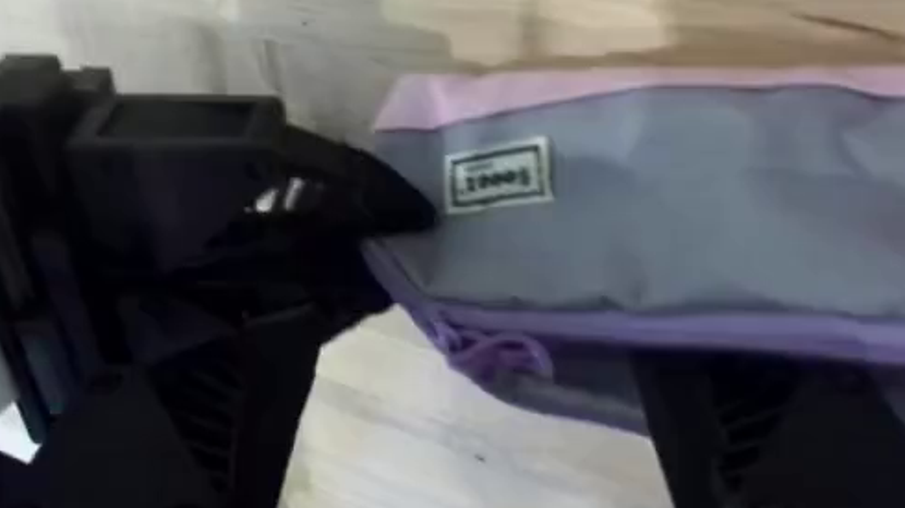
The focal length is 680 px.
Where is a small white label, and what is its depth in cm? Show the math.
Pixel: (497, 176)
Opposite edges: (493, 147), (501, 206)
Span in the image = sqrt((501 - 493)**2 + (206 - 147)**2) = 60 px
Real span ~ 2.0 cm
Depth = focal length * real span / span in the image = 680 * 2.0 / 60 = 22.7 cm
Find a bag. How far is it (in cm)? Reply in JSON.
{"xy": [793, 211], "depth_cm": 17.0}
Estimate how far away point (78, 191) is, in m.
0.179
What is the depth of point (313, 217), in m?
0.208
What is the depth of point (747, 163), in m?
0.180
